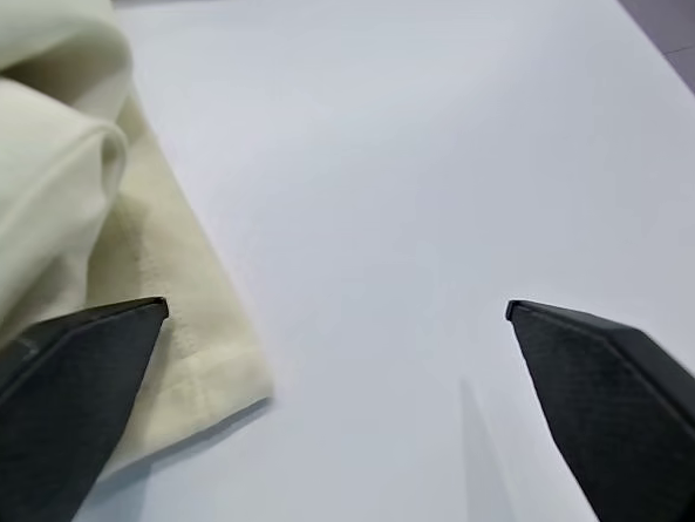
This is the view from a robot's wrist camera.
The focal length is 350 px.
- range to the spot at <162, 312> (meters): 0.089
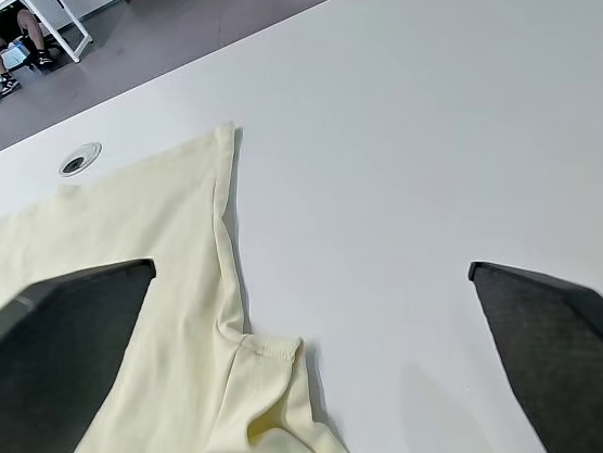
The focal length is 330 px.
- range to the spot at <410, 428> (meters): 0.144
